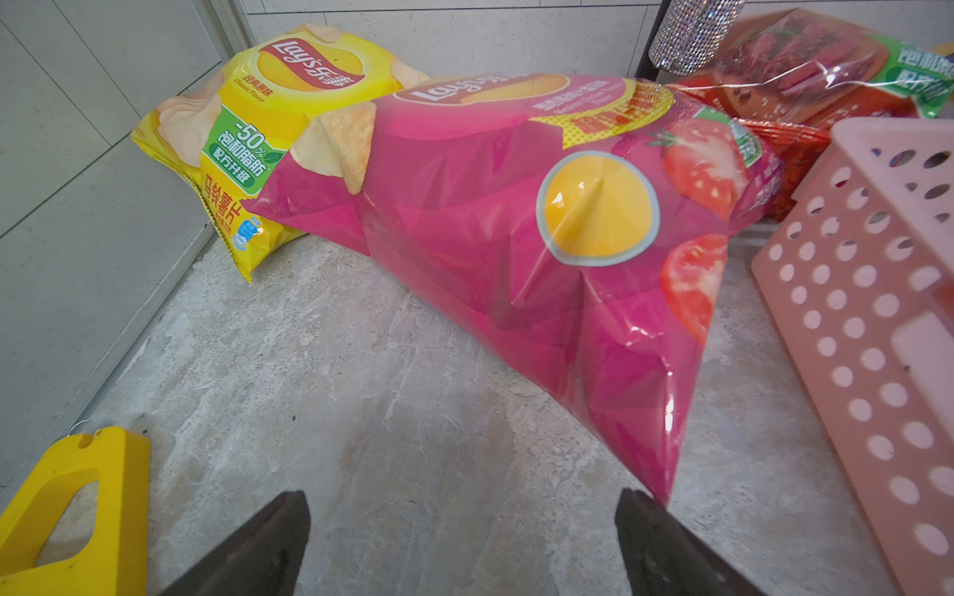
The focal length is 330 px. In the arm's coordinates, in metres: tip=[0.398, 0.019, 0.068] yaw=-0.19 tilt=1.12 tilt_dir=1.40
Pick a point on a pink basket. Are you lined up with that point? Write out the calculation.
Pink basket: at (852, 267)
Where the gripper would land, going straight down: (472, 524)
Error right in the image ≈ 0.173 m
Error up in the image ≈ 0.085 m
Image right, in the arm's axes = (cos(yaw), sin(yaw)) = (cos(-0.19), sin(-0.19)) = (0.982, -0.189)
Image up, in the arm's axes = (-sin(yaw), cos(yaw)) = (0.189, 0.982)
Move = error right × image right + error up × image up = 0.173 × (0.982, -0.189) + 0.085 × (0.189, 0.982) = (0.186, 0.051) m
Target = tip + move = (0.398, 0.019) + (0.186, 0.051) = (0.584, 0.070) m
Length of the move = √(0.186² + 0.051²) = 0.193 m
Lined up (within 0.02 m)? 0.193 ≥ 0.02, so no
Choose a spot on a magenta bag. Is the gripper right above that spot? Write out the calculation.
Magenta bag: at (551, 201)
Where the gripper would land, going straight down: (472, 524)
Error right in the image ≈ 0.028 m
Error up in the image ≈ 0.071 m
Image right, in the arm's axes = (cos(yaw), sin(yaw)) = (cos(-0.19), sin(-0.19)) = (0.982, -0.189)
Image up, in the arm's axes = (-sin(yaw), cos(yaw)) = (0.189, 0.982)
Move = error right × image right + error up × image up = 0.028 × (0.982, -0.189) + 0.071 × (0.189, 0.982) = (0.041, 0.064) m
Target = tip + move = (0.398, 0.019) + (0.041, 0.064) = (0.439, 0.083) m
Length of the move = √(0.041² + 0.064²) = 0.076 m
Lined up (within 0.02 m)? 0.076 ≥ 0.02, so no
